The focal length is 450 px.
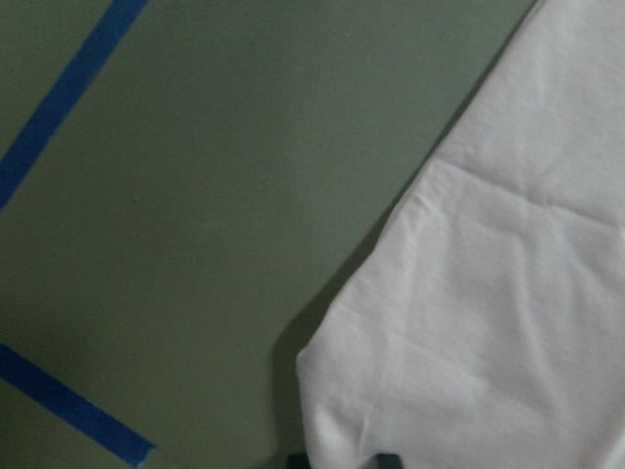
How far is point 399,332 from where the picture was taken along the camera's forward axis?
0.156 metres

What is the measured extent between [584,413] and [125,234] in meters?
0.169

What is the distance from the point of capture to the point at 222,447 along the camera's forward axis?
0.154 meters

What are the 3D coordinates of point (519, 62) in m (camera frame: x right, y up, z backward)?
(0.072, 0.061, -0.158)

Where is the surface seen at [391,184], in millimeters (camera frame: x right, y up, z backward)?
(27, 18, -157)

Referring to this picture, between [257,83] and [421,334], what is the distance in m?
0.103

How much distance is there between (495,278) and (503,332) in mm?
19

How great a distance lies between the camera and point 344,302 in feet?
0.510

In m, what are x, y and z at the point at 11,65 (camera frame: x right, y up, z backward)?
(-0.104, 0.059, -0.156)

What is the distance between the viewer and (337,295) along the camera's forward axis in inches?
6.13

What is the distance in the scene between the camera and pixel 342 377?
6.08 inches

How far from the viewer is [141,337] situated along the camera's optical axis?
0.155 m

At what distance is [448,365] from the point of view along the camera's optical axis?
0.511ft

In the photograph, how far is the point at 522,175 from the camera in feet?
0.516

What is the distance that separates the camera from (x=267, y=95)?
0.514 feet

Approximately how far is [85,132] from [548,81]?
0.529ft

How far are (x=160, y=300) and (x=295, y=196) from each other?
5.8 cm

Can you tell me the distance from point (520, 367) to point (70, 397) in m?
0.154
